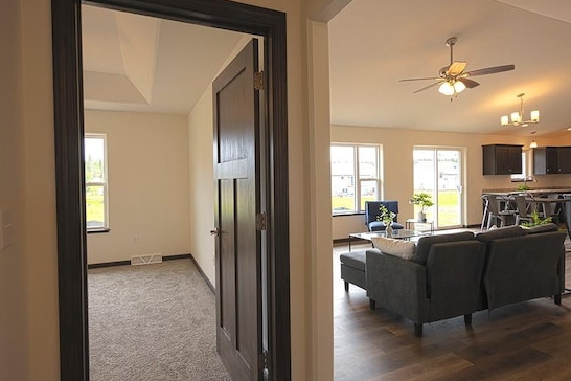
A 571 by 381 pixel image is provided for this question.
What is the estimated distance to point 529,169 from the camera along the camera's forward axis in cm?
1015

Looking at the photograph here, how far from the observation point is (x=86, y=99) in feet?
15.1

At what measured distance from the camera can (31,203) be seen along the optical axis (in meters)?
1.24

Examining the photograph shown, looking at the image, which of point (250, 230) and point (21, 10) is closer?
point (21, 10)

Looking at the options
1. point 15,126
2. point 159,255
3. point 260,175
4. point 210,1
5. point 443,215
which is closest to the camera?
point 15,126

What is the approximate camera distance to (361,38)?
4.10 meters

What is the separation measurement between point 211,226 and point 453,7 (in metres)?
3.75

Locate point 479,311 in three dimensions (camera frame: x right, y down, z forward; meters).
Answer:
(1.88, 1.17, 3.28)

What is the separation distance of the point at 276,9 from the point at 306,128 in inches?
25.2

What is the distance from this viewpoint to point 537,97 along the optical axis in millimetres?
6939

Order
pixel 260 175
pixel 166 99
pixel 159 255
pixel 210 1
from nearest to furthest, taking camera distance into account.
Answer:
pixel 210 1, pixel 260 175, pixel 166 99, pixel 159 255

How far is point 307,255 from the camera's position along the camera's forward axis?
1781 millimetres

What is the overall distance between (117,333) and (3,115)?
260cm

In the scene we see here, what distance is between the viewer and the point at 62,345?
4.25ft

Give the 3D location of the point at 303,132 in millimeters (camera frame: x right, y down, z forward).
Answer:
(97, -312, 1747)

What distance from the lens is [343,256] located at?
13.3 ft

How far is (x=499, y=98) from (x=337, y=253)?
466cm

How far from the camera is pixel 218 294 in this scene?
8.62ft

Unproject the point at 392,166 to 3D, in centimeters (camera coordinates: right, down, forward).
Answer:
(253, -56, 780)

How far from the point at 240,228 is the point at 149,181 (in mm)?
3954

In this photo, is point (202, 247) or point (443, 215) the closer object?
point (202, 247)

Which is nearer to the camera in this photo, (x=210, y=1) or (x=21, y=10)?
(x=21, y=10)

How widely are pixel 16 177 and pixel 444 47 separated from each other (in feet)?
16.6
